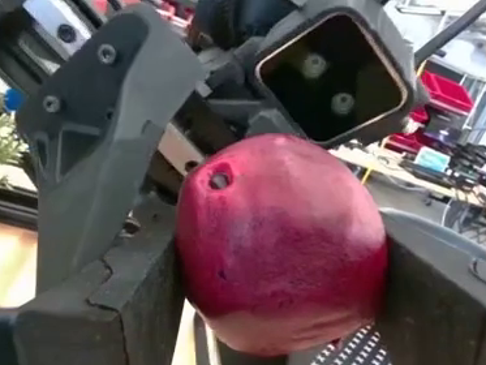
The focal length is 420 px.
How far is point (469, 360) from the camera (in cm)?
6.1
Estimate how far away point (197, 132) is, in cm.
15.2
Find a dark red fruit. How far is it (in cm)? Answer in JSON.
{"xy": [283, 233], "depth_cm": 7.9}
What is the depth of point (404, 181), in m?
2.396
